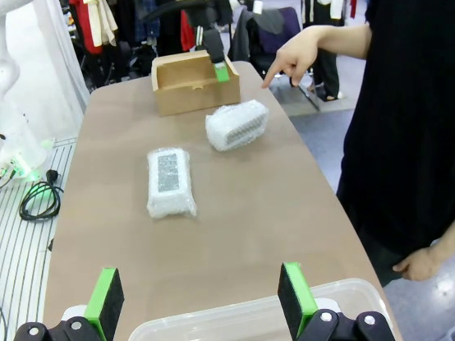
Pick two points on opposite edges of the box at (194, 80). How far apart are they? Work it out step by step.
Actual span ≈ 23.8 cm
Edge pixels: (152, 88), (237, 73)
Span in pixels = √((237 − 152)² + (88 − 73)²) = 86 px
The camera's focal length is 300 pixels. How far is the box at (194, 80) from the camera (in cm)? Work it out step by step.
Depth = focal length × actual span / span in pixels = 300 × 23.8 / 86 = 83.0 cm
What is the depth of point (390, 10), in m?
0.419
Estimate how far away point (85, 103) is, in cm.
229.9
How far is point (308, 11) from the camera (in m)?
1.981
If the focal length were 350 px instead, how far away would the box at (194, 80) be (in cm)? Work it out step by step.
Depth = focal length × actual span / span in pixels = 350 × 23.8 / 86 = 96.9 cm
